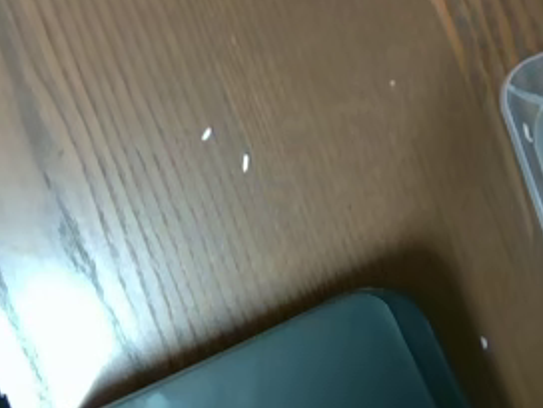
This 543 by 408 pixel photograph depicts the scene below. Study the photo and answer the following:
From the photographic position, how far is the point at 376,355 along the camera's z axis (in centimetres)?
29.4

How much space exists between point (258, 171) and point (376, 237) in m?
0.061

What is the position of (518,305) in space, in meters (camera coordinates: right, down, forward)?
(0.113, 0.046, 0.293)

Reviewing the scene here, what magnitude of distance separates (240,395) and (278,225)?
0.079m

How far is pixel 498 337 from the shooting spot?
11.58 inches

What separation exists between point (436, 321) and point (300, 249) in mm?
70

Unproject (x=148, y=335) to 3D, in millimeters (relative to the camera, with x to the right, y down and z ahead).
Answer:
(-56, 59, 299)

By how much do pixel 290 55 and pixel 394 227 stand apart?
0.298ft

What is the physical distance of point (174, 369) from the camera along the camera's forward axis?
30.0 cm

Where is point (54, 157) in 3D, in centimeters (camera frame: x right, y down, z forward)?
(-9.8, -2.1, 29.7)

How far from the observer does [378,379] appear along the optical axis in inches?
11.61

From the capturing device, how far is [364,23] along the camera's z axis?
0.290 metres

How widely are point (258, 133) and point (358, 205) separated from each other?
0.183ft

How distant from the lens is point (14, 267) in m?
0.300

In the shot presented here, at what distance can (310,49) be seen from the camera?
0.957ft

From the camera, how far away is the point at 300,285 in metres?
0.296

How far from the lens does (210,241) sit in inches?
11.68

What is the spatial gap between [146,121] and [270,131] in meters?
0.056
